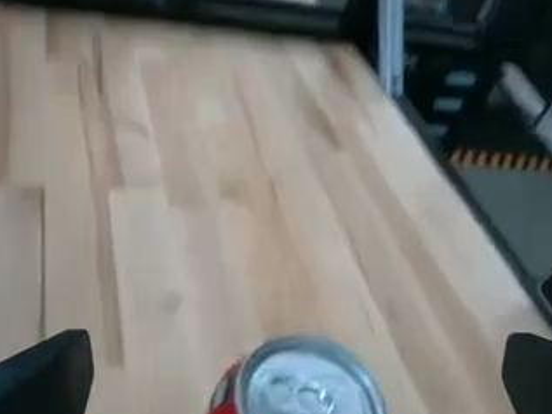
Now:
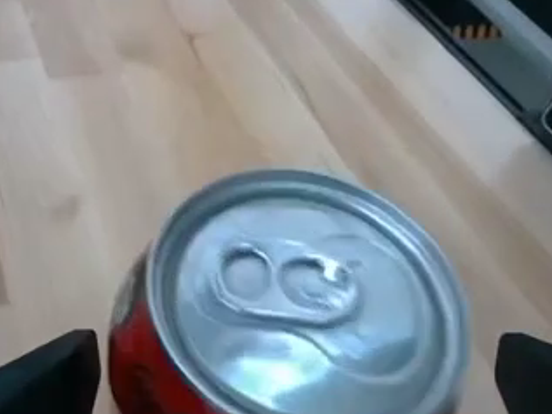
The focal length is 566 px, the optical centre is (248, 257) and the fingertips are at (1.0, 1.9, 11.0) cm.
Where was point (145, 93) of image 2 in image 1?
[234, 225]
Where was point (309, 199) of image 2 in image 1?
[321, 355]
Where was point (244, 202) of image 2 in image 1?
[288, 352]
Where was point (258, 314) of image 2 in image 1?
[284, 411]
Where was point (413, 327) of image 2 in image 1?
out of view
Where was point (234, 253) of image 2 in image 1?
[276, 379]
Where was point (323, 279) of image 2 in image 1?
[317, 399]
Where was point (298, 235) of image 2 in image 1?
[309, 374]
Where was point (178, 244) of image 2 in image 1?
[256, 369]
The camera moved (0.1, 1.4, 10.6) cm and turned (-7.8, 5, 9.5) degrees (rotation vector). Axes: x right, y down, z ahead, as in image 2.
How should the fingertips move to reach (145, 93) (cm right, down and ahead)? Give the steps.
In image 1: (234, 225)
Lens distortion: small
Corrected for the turn = (234, 225) rotated by (7.8, -5, -9.5) degrees = (172, 153)
Shift in y = 153 − 93 = 60 px
Pixels from centre = 153 − 257 = -104 px
Depth = (focal length × move down − pixels from centre × move ahead) / shift = (566 × 1.4 − (-104) × 10.6) / 60 = (792.4 − (-1102.4)) / 60 = 1894.8 / 60 = 31.6 cm
Right of the camera = (x − centre x) × depth / focal length = (145 − 248) × 31.6 / 566 = -5.8 cm
Down from the camera = (y − centre y) × depth / focal length = (93 − 257) × 31.6 / 566 = -9.2 cm
Offset = (right, down, depth) − fingertips = (-5.8, -9.2, 31.6) − (1.0, 1.9, 11.0) = (-6.8, -11.1, 20.6) cm
Between the fingers? no
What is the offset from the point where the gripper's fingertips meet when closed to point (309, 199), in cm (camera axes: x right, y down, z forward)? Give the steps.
In image 1: (321, 355)
Lens distortion: small
Corrected for the turn = (321, 355) rotated by (7.8, -5, -9.5) degrees = (279, 268)
Shift in y = 268 − 199 = 69 px
Pixels from centre = 268 − 257 = 11 px
Depth = (focal length × move down − pixels from centre × move ahead) / shift = (566 × 1.4 − 11 × 10.6) / 69 = (792.4 − 116.6) / 69 = 675.8 / 69 = 9.8 cm
Right of the camera = (x − centre x) × depth / focal length = (309 − 248) × 9.8 / 566 = 1.1 cm
Down from the camera = (y − centre y) × depth / focal length = (199 − 257) × 9.8 / 566 = -1.0 cm
Offset = (right, down, depth) − fingertips = (1.1, -1.0, 9.8) − (1.0, 1.9, 11.0) = (0.1, -2.9, -1.2) cm
Between the fingers? no
